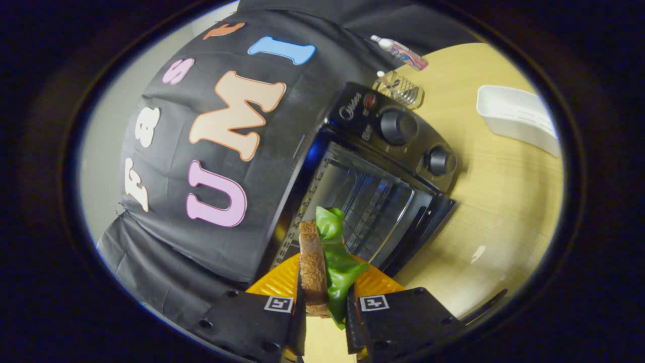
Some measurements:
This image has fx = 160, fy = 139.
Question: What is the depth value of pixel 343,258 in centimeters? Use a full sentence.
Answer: Judging by eye, pixel 343,258 is 11 cm from the camera.

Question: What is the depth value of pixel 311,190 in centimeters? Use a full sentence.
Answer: Judging by eye, pixel 311,190 is 14 cm from the camera.

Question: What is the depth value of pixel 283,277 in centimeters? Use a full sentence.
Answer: Judging by eye, pixel 283,277 is 9 cm from the camera.

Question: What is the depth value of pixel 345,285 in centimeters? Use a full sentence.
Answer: Judging by eye, pixel 345,285 is 8 cm from the camera.

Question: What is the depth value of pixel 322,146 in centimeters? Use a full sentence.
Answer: Judging by eye, pixel 322,146 is 13 cm from the camera.

